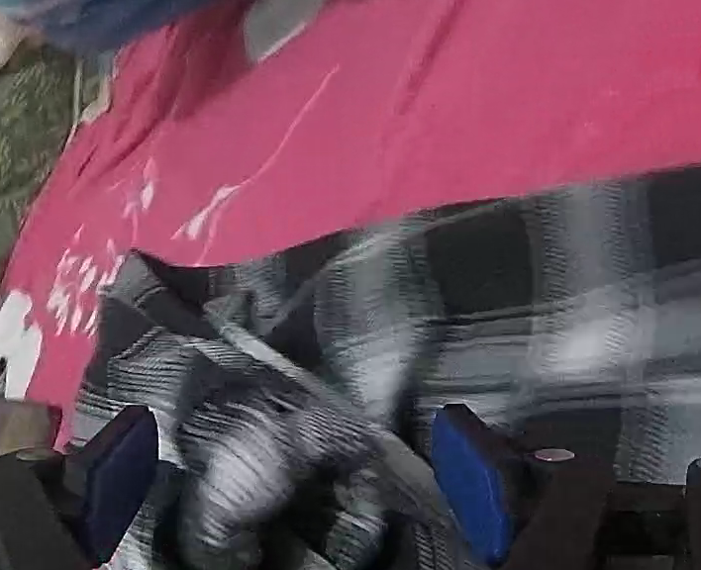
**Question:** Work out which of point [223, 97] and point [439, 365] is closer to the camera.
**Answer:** point [439, 365]

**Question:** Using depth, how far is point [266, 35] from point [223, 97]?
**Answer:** 5 centimetres

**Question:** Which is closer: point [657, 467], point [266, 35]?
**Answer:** point [657, 467]

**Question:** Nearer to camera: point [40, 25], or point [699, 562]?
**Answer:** point [699, 562]

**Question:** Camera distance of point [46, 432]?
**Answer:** 44 centimetres

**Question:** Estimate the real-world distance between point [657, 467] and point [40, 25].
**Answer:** 42 centimetres

